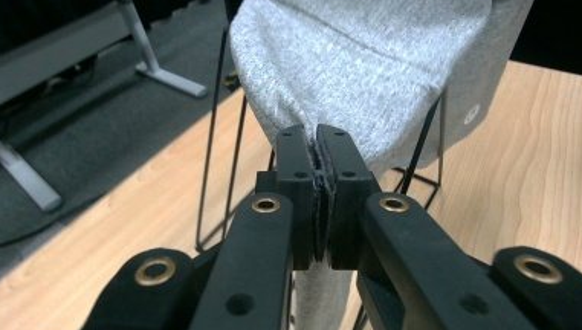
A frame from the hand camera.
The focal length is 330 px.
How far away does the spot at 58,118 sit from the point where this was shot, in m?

1.576 meters

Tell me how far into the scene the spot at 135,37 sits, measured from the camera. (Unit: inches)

62.1 inches

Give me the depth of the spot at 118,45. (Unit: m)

2.039 meters

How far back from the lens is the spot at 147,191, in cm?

36.5 centimeters

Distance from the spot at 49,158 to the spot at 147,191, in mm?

1345 millimeters

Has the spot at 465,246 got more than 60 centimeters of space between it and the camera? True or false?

false

